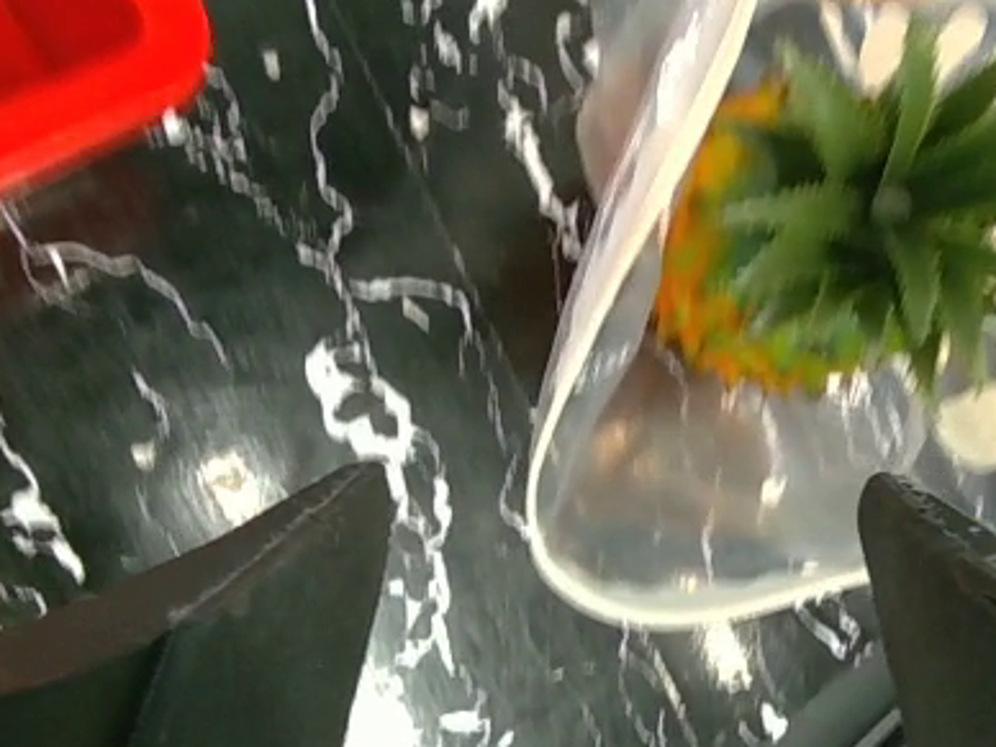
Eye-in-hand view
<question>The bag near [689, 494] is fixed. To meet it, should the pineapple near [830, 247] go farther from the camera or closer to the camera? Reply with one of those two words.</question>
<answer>farther</answer>
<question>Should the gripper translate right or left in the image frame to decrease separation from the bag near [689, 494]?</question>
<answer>right</answer>
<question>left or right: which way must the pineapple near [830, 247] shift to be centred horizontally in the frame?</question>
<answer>left</answer>
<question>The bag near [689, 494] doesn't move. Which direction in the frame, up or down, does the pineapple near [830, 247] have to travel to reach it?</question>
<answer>down</answer>
